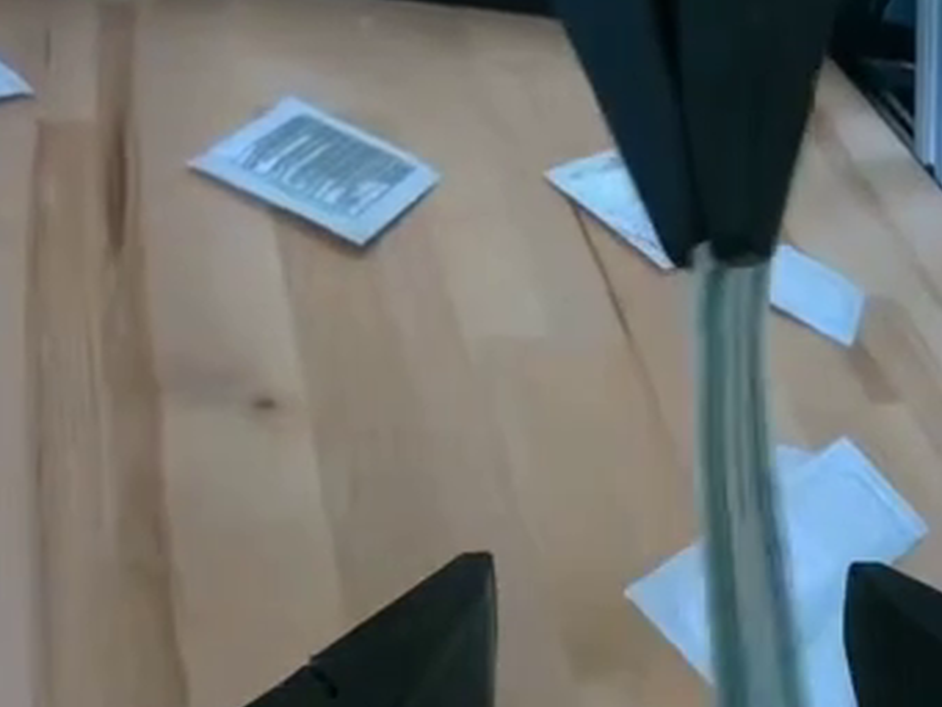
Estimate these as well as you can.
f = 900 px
[INFO] horizontal and vertical TCP correction for the narrow greenish-white strip packet seen at (747,559) (meters): right 0.005, up 0.011
[INFO] depth at the narrow greenish-white strip packet seen at (747,559) (meters): 0.096
